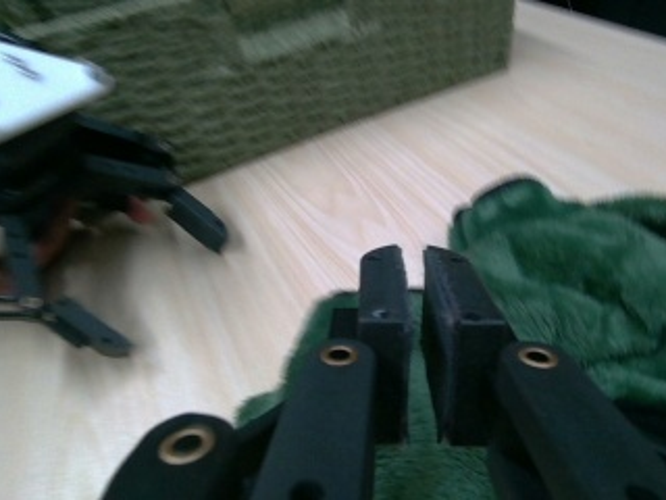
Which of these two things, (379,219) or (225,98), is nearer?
(379,219)

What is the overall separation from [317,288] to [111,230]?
0.17m

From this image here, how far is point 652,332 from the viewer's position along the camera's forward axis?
153 mm

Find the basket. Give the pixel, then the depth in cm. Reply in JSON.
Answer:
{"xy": [321, 71], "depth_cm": 33.5}

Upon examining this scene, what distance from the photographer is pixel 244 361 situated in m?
0.23

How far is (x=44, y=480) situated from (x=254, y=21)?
275mm

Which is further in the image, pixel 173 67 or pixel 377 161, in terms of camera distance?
pixel 377 161

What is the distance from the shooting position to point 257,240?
0.29 meters

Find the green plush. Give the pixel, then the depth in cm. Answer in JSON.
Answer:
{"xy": [654, 282], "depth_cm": 15.7}

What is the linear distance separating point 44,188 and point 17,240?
0.099 ft

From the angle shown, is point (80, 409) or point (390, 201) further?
point (390, 201)

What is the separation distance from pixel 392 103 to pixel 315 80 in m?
0.07

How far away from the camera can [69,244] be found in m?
0.32

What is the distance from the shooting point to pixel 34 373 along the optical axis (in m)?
0.25

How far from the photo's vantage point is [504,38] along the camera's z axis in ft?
1.25

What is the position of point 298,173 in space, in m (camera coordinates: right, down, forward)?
(-0.024, -0.056, 0.335)

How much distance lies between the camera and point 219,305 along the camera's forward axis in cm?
25.8

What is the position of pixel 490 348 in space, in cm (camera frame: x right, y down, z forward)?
(2.6, 1.6, 7.3)

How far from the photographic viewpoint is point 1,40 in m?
0.21
